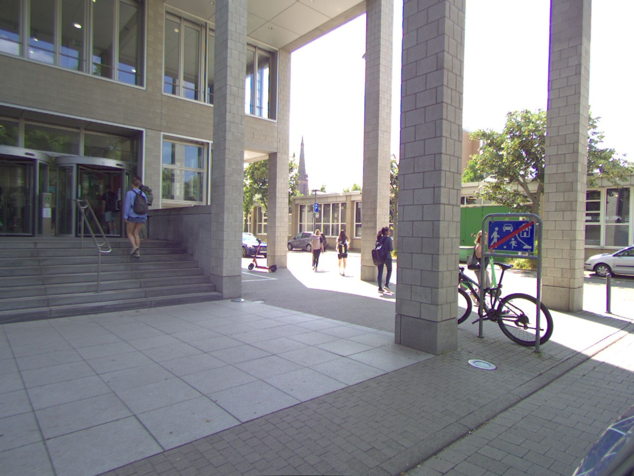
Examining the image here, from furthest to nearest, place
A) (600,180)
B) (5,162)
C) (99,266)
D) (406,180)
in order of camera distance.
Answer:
(600,180) → (5,162) → (99,266) → (406,180)

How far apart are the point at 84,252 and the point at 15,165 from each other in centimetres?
605

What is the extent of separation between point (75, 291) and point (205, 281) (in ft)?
8.92

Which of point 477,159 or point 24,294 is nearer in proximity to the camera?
point 24,294

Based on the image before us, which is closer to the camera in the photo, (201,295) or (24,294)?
(24,294)

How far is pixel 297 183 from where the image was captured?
36.1 metres

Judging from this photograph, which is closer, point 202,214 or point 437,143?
point 437,143

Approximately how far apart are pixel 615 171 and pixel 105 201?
73.4ft

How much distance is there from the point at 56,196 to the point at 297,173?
26.5 metres

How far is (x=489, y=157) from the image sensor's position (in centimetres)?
2079

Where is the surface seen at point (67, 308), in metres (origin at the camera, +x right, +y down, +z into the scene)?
(-4.42, 1.19, 6.83)

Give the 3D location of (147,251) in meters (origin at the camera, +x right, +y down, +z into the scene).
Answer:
(-4.18, 0.33, 9.59)

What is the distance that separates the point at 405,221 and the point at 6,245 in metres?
8.10

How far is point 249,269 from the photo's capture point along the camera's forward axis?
1535cm

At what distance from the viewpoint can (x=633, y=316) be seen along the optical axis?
26.9 feet

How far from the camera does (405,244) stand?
524 centimetres

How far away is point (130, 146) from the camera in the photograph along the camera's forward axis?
13.6 m

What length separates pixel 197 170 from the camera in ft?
47.6

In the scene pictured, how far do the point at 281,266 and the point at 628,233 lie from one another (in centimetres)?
1890

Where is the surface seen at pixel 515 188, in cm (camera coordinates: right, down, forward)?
(1052, -253, 2121)

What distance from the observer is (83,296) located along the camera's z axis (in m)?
7.26

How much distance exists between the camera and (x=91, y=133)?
1282 cm

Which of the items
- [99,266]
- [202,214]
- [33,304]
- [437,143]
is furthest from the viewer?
[202,214]
